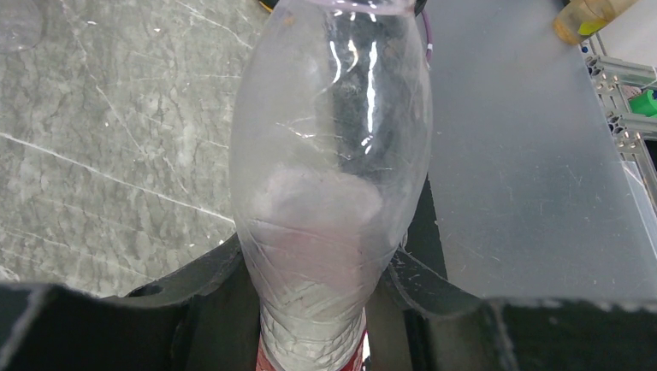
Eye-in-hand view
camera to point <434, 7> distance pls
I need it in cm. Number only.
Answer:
59.5
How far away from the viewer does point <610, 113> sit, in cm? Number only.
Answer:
64.6
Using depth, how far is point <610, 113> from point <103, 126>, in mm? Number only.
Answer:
786
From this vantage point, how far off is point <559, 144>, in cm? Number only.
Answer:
57.8
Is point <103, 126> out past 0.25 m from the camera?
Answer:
yes
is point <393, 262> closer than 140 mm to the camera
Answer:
yes
